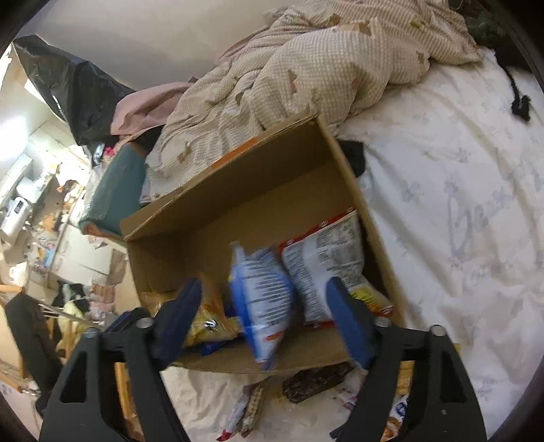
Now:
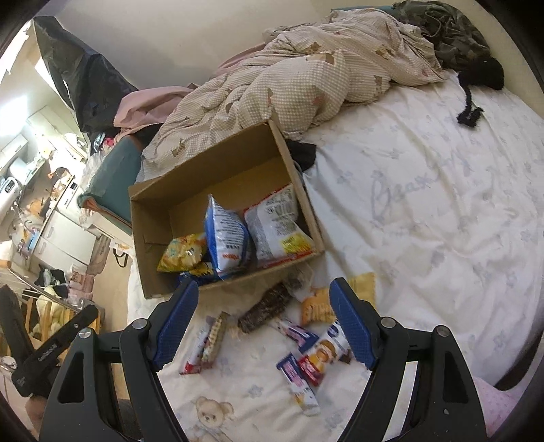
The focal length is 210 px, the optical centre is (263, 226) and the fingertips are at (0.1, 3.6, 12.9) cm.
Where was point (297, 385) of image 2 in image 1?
out of view
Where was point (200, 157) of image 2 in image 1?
[216, 175]
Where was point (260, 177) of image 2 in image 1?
[301, 195]
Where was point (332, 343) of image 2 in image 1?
[399, 421]
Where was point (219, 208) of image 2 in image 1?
[252, 264]
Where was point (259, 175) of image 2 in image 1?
[301, 193]
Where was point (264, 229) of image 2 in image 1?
[315, 282]
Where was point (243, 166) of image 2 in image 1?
[274, 183]
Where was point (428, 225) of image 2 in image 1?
[512, 264]
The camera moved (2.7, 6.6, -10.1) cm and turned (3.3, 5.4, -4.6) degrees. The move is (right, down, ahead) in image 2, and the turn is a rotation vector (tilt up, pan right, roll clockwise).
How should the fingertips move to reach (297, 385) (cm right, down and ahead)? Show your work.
In image 1: out of view, so can't triangulate
Depth by eye ≈ 19.1 cm
Right of the camera ≈ 3.9 cm
Down from the camera ≈ 18.6 cm
From the fingertips = (right, down, depth) − fingertips = (3.9, 18.6, 19.1) − (0.1, 3.6, 12.9) = (3.8, 15.0, 6.2) cm
If I closed now, would that point be between the fingertips? no
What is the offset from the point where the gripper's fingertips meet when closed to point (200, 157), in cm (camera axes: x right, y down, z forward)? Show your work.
In image 1: (216, 175)
Lens distortion: too large to triangulate
Depth by eye ≈ 28.5 cm
Right of the camera ≈ -9.1 cm
Down from the camera ≈ -10.0 cm
From the fingertips = (right, down, depth) − fingertips = (-9.1, -10.0, 28.5) − (0.1, 3.6, 12.9) = (-9.2, -13.6, 15.6) cm
If I closed now, would that point be between the fingertips? no
